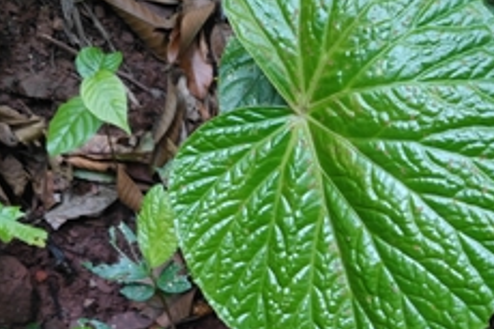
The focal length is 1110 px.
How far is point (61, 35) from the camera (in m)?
0.588
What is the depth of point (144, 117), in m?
0.598
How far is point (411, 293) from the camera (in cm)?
36.8
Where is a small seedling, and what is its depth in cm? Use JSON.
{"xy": [91, 102], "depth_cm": 50.5}
